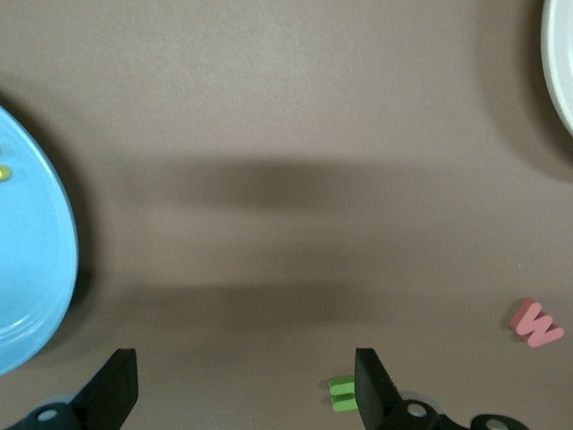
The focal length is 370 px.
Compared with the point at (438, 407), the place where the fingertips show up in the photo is higher.
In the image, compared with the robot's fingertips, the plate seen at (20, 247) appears higher.
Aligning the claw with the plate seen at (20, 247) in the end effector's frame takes 14.6 cm left and 3.7 cm up.
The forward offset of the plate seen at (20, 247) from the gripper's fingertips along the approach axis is 6.9 cm.
